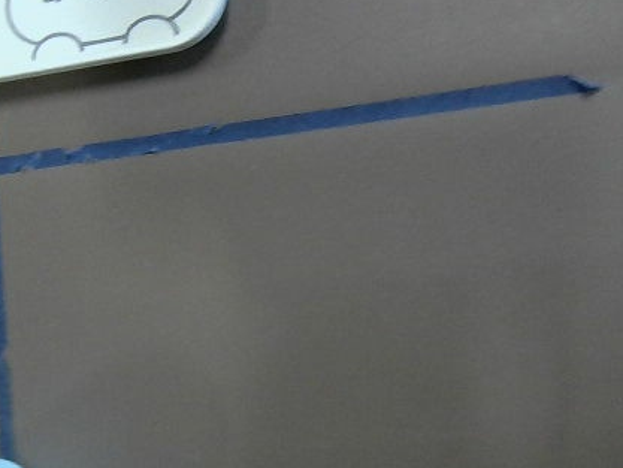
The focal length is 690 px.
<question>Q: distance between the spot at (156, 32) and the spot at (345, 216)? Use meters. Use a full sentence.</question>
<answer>Between the spot at (156, 32) and the spot at (345, 216), the distance is 0.142 m.</answer>
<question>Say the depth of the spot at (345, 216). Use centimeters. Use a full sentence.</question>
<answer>Looking through the camera, the spot at (345, 216) is about 34.4 cm away.</answer>
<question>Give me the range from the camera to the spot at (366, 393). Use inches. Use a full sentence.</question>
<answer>The camera is separated from the spot at (366, 393) by 13.3 in.</answer>
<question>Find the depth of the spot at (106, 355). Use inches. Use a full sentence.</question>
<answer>The spot at (106, 355) has a depth from the camera of 14.3 in.</answer>
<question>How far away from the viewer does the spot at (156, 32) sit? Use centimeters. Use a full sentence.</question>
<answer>In camera coordinates, the spot at (156, 32) has a depth of 36.7 cm.</answer>
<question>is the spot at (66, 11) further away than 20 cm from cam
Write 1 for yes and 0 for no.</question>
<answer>1</answer>
